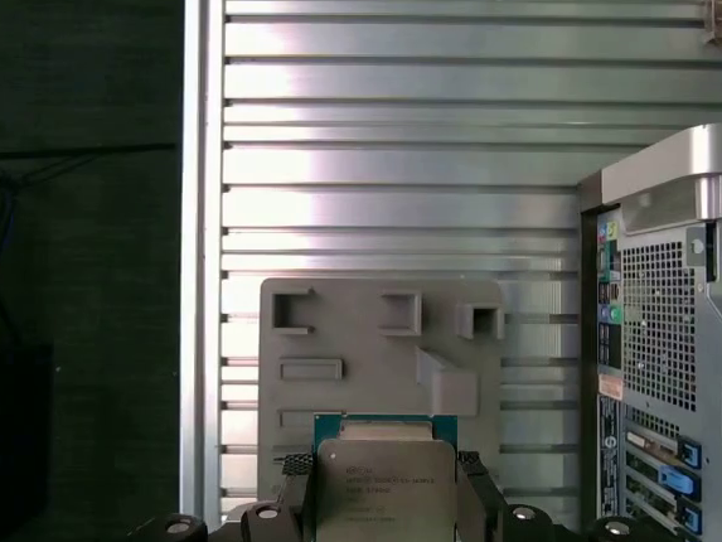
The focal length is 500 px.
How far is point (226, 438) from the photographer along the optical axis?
45.1 cm

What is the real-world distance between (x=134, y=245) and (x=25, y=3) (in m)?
0.716

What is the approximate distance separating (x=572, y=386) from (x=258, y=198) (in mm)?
336

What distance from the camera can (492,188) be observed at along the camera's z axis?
0.465m

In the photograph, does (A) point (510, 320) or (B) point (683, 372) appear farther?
(A) point (510, 320)

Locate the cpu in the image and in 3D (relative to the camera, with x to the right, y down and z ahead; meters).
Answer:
[382,502], at (0.006, 0.070, 0.151)

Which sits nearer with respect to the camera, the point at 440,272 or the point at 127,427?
the point at 440,272

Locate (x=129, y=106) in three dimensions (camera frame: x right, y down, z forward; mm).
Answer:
(-609, -432, 1303)

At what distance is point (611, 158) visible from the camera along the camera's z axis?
1.534ft

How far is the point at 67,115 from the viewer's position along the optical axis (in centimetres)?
130.0

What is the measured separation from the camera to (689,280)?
1.058ft

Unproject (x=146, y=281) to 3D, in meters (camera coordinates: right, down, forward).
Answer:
(-0.553, 0.028, 1.280)

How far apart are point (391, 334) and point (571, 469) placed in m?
0.218

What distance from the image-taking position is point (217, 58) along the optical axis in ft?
1.519

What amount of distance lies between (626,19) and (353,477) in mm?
508

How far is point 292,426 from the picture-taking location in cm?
43.6

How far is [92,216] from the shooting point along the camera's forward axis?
128.5 centimetres

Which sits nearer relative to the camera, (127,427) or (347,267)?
(347,267)
